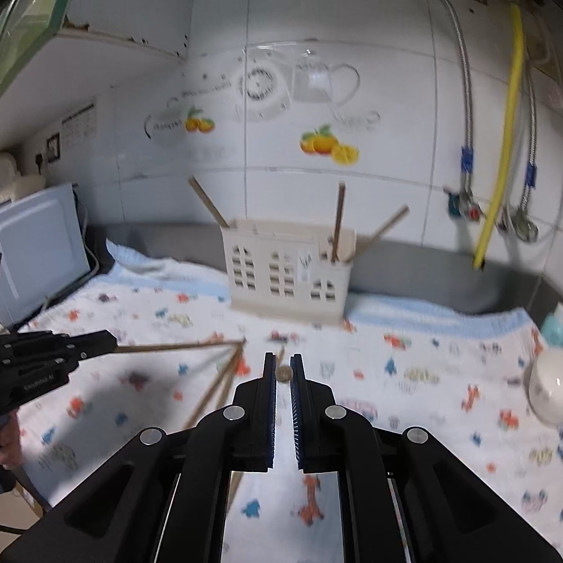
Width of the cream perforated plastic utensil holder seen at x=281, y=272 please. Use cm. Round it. 19
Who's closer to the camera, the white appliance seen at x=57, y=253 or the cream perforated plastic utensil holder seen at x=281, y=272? cream perforated plastic utensil holder
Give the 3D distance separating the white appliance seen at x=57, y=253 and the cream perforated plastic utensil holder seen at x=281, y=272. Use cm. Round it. 53
